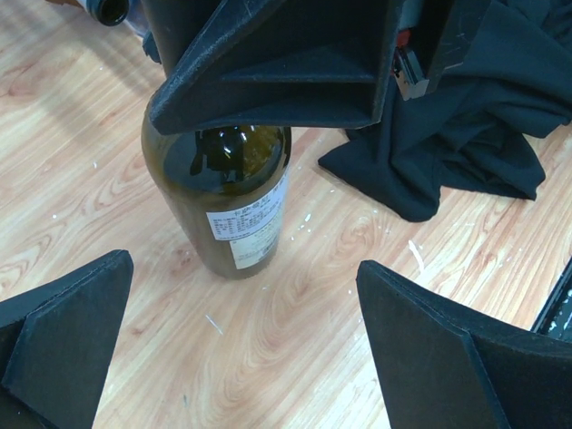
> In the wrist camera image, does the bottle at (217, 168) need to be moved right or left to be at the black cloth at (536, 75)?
right
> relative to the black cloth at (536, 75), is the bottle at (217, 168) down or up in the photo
down
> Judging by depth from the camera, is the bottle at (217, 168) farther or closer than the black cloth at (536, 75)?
closer
